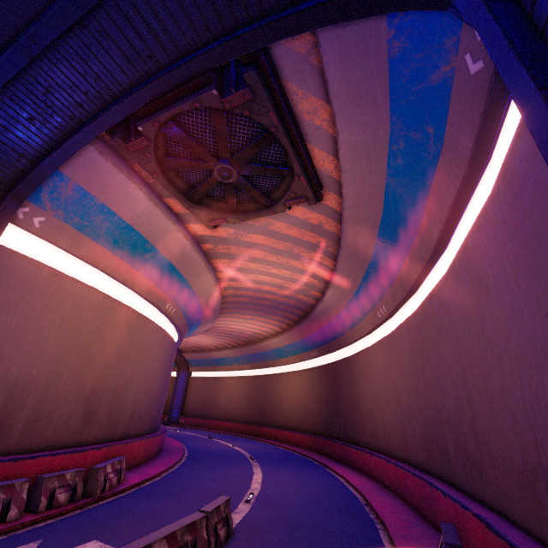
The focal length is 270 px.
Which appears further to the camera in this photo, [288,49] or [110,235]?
[110,235]

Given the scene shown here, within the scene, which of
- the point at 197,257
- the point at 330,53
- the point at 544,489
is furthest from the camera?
the point at 197,257

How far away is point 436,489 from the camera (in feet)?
29.5

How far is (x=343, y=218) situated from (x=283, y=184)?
10.2ft

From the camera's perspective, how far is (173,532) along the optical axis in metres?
5.79

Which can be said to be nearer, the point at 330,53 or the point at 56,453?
the point at 330,53

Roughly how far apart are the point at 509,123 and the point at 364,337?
57.1 feet

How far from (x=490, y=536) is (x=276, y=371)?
107ft

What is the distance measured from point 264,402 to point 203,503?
91.9ft

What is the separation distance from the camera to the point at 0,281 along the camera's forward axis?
9.20 m

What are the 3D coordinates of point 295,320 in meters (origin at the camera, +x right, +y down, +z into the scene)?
(2.23, 4.77, 27.98)

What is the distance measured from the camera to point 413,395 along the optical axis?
41.3 feet

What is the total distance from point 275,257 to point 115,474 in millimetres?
13055

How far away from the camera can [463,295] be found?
7.84 m

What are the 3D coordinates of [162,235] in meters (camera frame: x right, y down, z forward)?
(-5.54, -1.93, 13.59)

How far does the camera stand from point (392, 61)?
6.06 meters

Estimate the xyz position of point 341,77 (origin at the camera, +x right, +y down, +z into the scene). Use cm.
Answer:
(169, -494, 689)

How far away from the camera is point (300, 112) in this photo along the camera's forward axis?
8.77 m

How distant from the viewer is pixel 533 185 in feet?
14.4

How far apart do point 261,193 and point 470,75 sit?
7.40 metres

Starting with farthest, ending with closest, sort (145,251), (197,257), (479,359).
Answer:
(197,257) → (145,251) → (479,359)

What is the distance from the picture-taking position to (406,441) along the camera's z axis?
13297mm

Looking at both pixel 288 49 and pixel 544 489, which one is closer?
pixel 544 489
